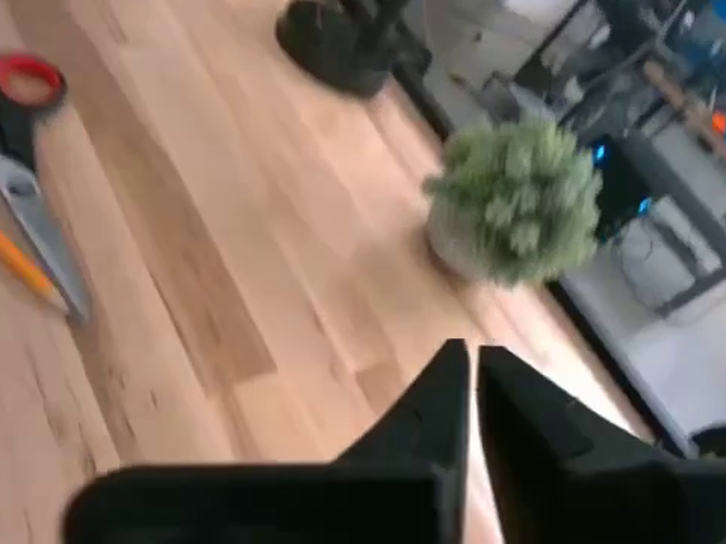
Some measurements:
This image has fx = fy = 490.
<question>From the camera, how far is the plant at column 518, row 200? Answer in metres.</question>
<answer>0.347 m</answer>
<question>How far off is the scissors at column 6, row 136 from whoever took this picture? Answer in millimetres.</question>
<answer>257 mm</answer>
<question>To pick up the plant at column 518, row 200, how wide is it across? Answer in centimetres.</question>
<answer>13.3 cm</answer>
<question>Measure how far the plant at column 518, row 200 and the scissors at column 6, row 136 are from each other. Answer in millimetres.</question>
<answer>302 mm</answer>
